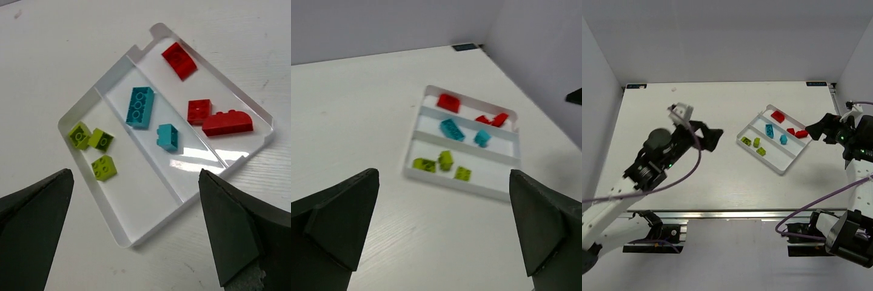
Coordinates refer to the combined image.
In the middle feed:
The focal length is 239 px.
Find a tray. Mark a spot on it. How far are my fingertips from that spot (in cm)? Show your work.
Where the fingertips would meet: at (442, 174), depth: about 14.9 cm
Tray: at (462, 184), depth: about 49.1 cm
Ahead = object depth - fingertip depth = 49.1 - 14.9 = 34.2 cm
Right of the fingertips: about 2.8 cm
Down from the fingertips: about 5.9 cm
Straight-line distance = sqrt(ahead^2 + right^2 + down^2) = sqrt(34.2^2 + 2.8^2 + 5.9^2) = 34.8 cm
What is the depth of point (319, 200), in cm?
8.9
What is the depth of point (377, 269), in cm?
38.3
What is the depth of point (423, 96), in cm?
62.5
